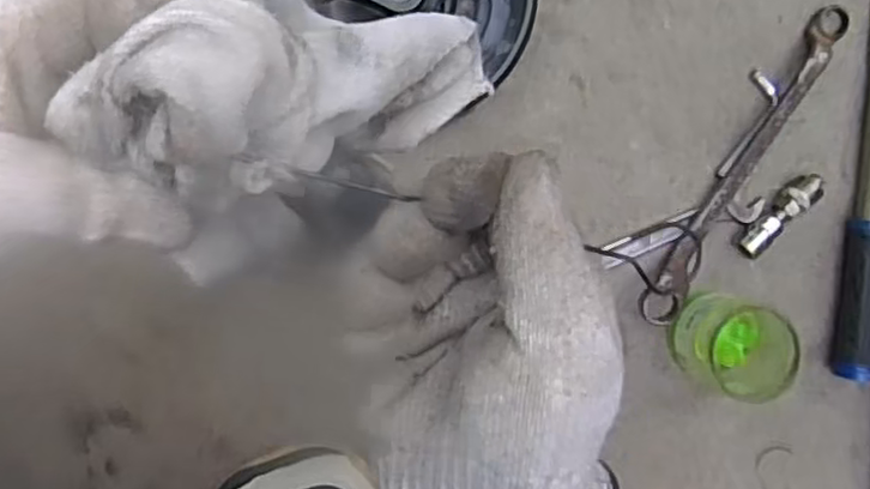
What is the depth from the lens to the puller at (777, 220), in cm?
58.0
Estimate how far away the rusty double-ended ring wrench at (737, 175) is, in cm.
57.4
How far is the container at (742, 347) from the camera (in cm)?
55.0
